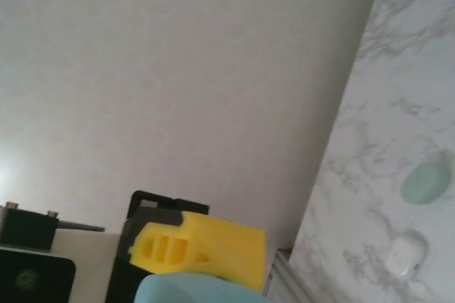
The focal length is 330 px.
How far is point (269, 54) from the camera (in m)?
0.67
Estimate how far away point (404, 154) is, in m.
0.49
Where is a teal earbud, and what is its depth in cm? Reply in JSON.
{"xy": [426, 182], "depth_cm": 42.8}
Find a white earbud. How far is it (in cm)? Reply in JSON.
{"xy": [405, 253], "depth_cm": 45.4}
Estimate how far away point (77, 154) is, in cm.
63.6
